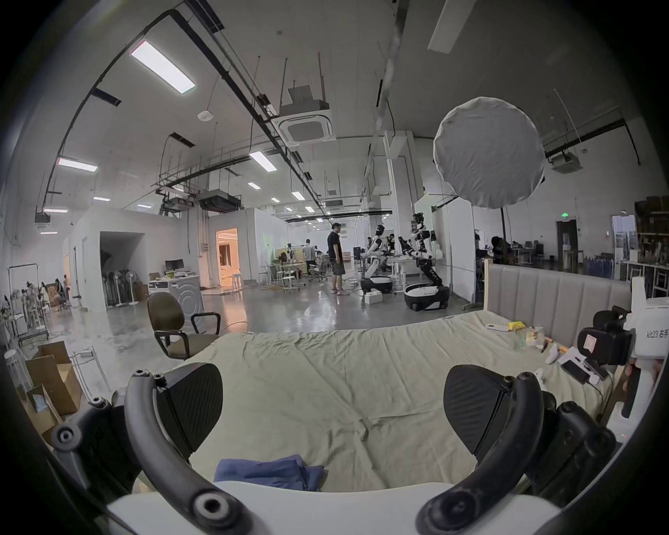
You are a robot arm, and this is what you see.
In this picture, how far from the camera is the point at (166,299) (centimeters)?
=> It's about 130 cm away.
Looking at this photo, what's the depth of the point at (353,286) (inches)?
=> Depth: 217 in.
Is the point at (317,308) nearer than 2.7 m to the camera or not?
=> No.
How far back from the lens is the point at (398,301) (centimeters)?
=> The depth is 364 cm.
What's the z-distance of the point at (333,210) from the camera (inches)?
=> That's 324 in.
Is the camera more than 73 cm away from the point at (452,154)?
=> Yes.
